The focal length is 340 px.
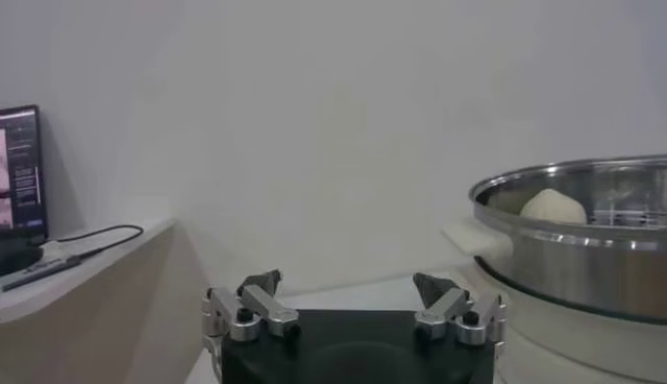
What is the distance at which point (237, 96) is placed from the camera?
0.649 meters

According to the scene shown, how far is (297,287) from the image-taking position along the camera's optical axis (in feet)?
2.328

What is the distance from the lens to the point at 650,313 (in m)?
0.252

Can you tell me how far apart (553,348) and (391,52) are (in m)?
0.519

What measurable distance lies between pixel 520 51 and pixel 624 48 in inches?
6.87

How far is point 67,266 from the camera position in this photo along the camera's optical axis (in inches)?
17.42

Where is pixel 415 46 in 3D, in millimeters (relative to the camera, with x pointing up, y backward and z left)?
(269, -626, -147)

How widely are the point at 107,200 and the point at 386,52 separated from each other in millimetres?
621

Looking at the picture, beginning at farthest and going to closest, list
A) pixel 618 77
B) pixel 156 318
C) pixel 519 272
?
pixel 156 318 > pixel 618 77 > pixel 519 272

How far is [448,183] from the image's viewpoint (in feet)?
2.184

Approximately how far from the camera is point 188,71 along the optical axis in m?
0.644

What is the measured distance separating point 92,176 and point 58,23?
291 mm

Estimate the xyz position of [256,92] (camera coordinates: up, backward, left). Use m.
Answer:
(0.190, -0.647, 0.148)

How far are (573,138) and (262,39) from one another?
60.8cm

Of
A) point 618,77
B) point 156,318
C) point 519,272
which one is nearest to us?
point 519,272

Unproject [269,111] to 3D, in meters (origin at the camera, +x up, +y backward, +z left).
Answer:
(0.156, -0.652, 0.125)

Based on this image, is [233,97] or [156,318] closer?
[233,97]

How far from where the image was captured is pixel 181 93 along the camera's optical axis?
2.135 ft

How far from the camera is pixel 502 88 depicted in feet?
2.070

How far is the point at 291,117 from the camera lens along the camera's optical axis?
0.653 m

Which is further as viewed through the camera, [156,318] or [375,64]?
[156,318]

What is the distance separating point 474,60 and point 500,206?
31.2 centimetres
